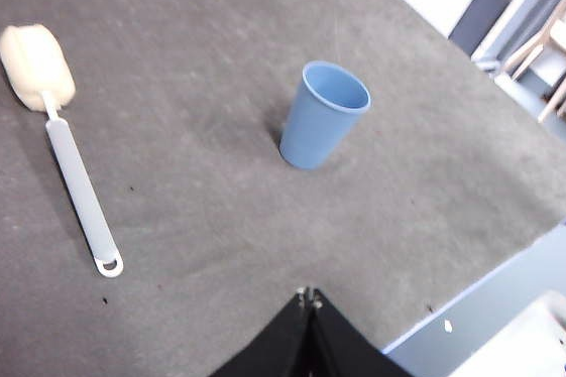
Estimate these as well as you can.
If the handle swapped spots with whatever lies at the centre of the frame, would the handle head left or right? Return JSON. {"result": "right"}
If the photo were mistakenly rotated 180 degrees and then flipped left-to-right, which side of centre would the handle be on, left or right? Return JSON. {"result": "left"}
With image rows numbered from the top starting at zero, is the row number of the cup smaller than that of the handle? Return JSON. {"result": "yes"}
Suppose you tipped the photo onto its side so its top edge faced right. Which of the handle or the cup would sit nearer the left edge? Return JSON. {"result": "the handle"}
